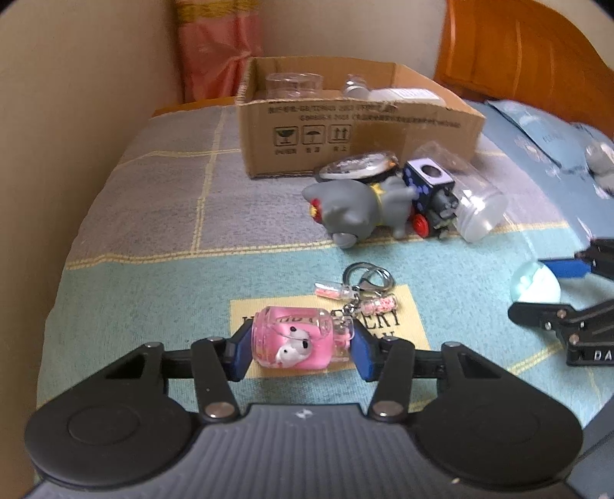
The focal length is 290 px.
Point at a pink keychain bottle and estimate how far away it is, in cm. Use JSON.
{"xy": [288, 336], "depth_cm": 12.7}
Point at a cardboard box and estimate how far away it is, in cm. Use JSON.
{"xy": [297, 136], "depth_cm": 23.2}
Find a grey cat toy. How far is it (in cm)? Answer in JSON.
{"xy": [350, 208], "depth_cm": 17.7}
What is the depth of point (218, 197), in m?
0.242
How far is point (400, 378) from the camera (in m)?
0.073
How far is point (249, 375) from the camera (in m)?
0.147
